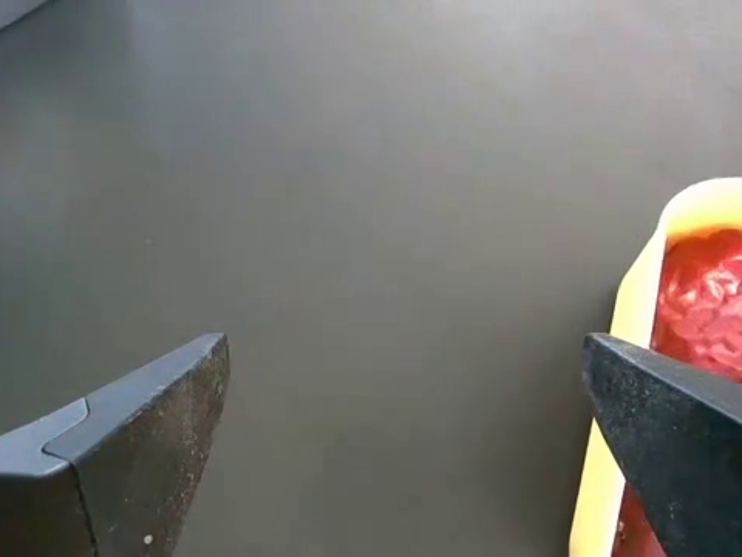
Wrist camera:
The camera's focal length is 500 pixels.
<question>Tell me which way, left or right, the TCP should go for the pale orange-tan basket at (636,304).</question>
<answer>right</answer>
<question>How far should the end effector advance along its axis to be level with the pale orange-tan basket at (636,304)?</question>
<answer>~0.111 metres</answer>
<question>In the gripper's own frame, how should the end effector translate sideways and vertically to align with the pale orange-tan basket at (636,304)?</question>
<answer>right: 0.108 metres, then down: 0.034 metres</answer>
